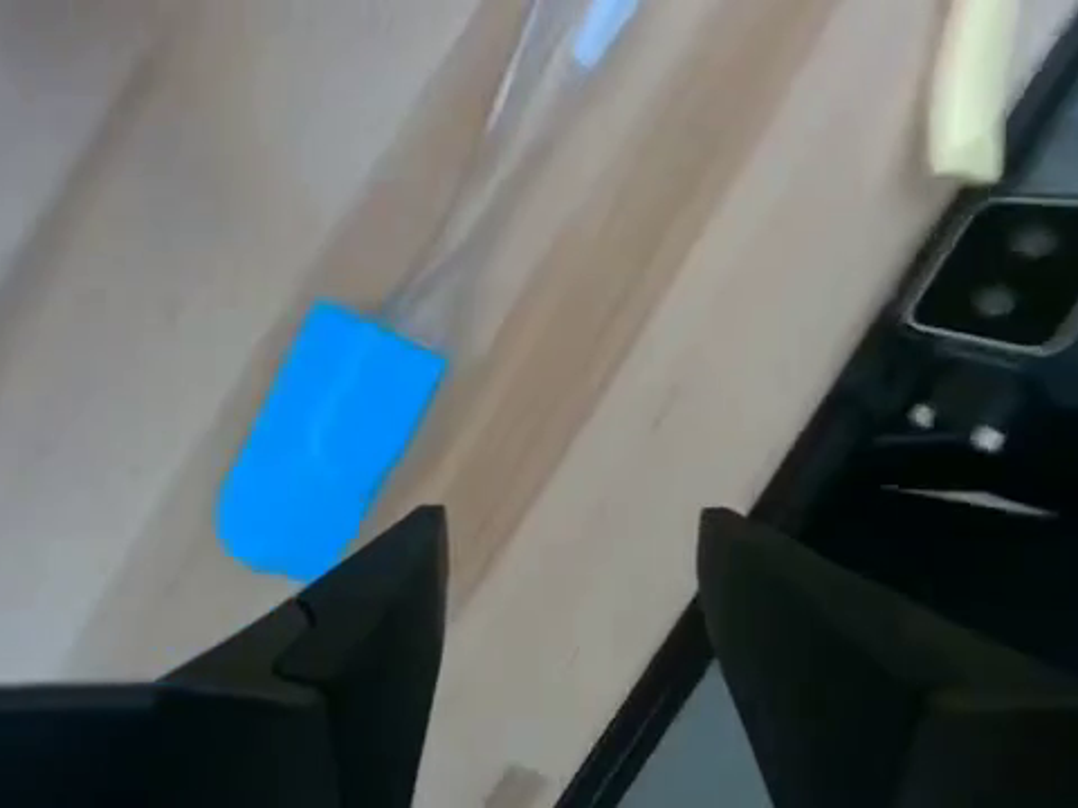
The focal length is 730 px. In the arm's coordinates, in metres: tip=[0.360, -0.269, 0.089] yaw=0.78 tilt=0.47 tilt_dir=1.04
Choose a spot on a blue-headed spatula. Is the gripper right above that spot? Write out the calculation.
Blue-headed spatula: pixel (324, 438)
Spot straight below the gripper: (421, 430)
Gap right in the image ≈ -0.022 m
Gap up in the image ≈ 0.001 m
Image right, in the arm's axes = (cos(yaw), sin(yaw)) = (cos(0.78), sin(0.78)) = (0.711, 0.703)
Image up, in the arm's axes = (-sin(yaw), cos(yaw)) = (-0.703, 0.711)
Move = gap right × image right + gap up × image up = -0.022 × (0.711, 0.703) + 0.001 × (-0.703, 0.711) = (-0.016, -0.015) m
New position = tip + move = (0.360, -0.269) + (-0.016, -0.015) = (0.344, -0.284) m
Length of the move = √((-0.016)² + (-0.015)²) = 0.022 m
Lined up (within 0.02 m)? 0.022 ≥ 0.02, so no
